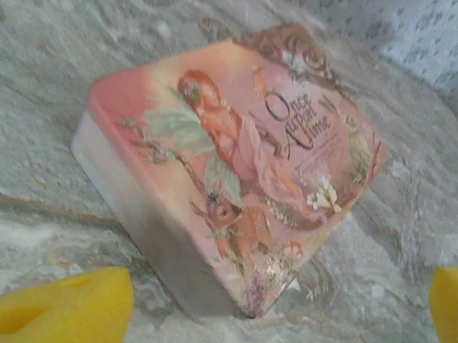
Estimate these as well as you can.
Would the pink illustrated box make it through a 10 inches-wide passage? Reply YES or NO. YES
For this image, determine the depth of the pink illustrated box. 9.7 inches
